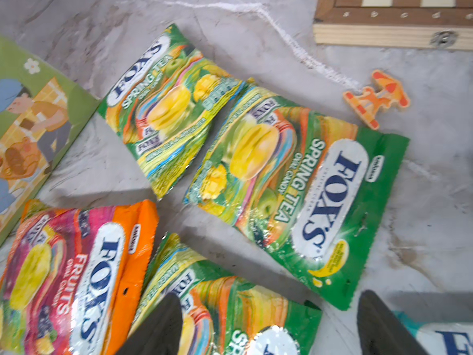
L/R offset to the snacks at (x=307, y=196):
right by 3.2 cm
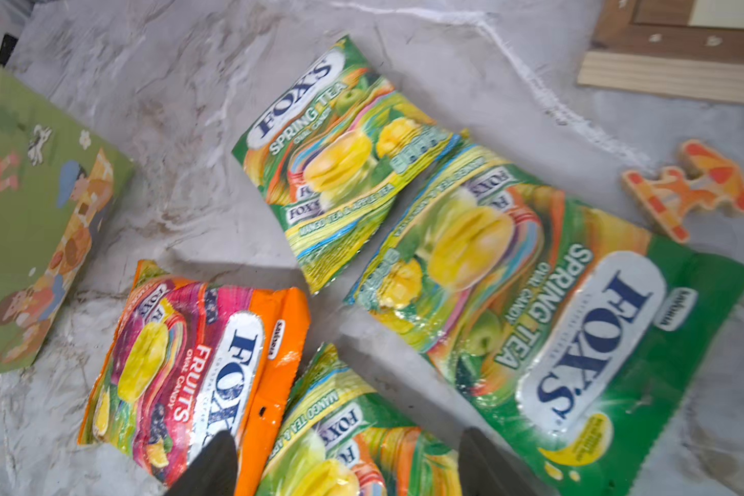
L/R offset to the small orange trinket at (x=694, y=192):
right by 18.8 cm
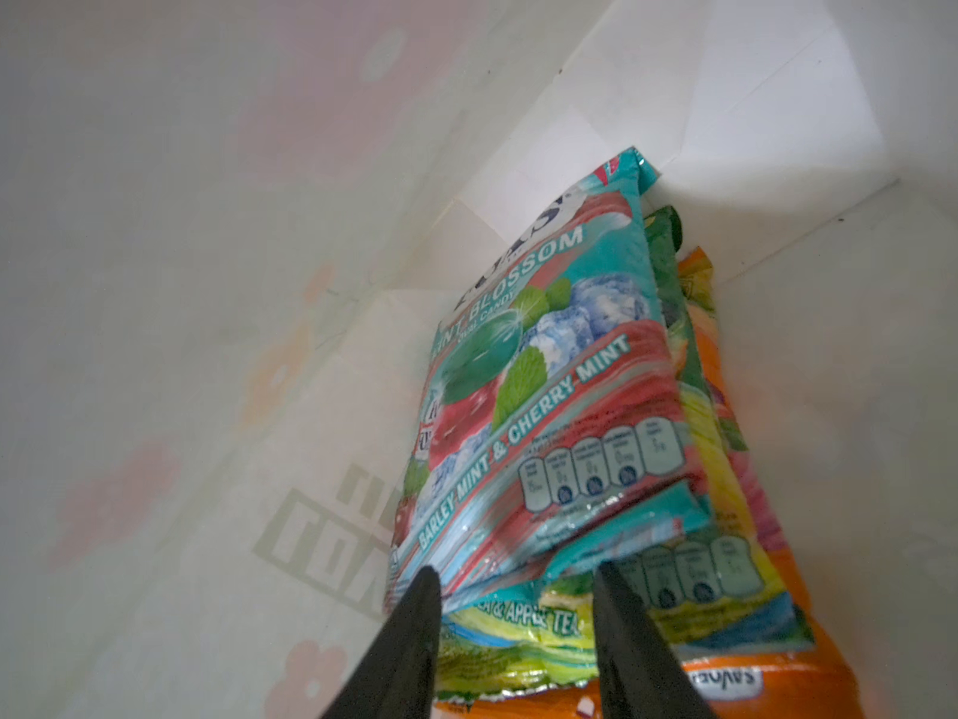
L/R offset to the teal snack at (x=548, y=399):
right by 1.1 cm
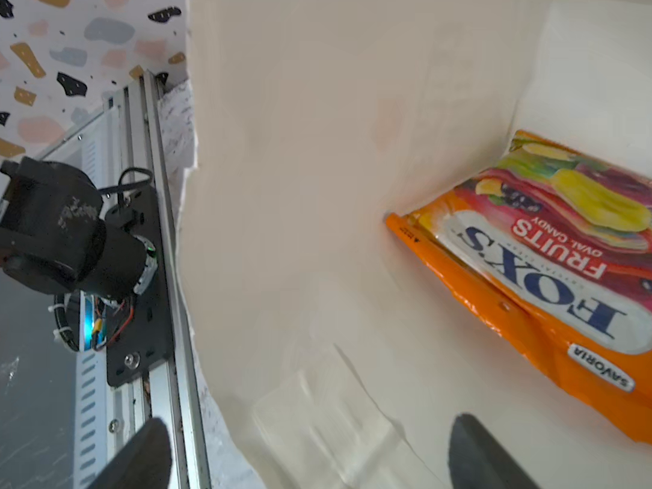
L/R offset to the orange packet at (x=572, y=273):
right by 13.7 cm
